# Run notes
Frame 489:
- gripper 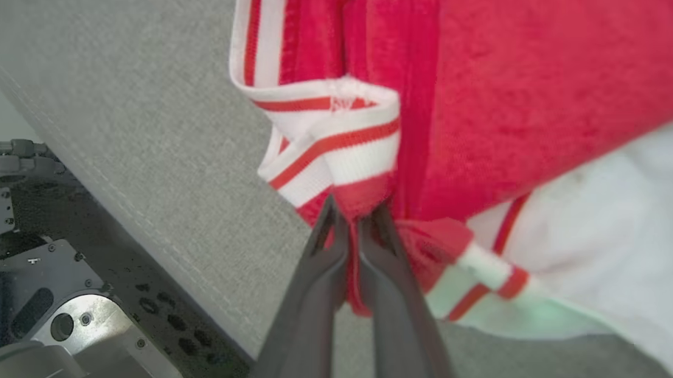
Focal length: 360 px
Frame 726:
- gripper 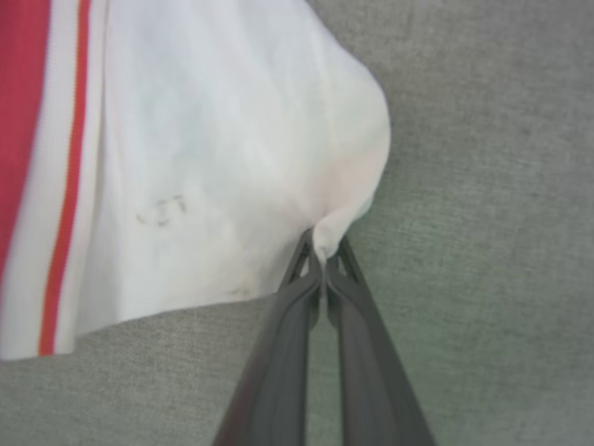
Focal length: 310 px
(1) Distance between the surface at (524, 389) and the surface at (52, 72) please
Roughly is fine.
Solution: 0.19 metres
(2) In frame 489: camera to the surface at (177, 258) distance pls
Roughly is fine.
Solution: Approximately 0.16 metres.
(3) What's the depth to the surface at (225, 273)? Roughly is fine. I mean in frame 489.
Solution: The depth is 0.15 metres.
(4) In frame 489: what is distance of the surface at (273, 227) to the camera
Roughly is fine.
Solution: Approximately 0.15 metres.
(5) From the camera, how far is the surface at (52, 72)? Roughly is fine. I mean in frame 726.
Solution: That's 0.09 metres.
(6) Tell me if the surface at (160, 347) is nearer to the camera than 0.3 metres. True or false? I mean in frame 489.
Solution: false
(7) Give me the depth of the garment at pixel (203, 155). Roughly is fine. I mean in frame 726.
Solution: Roughly 0.09 metres from the viewpoint.
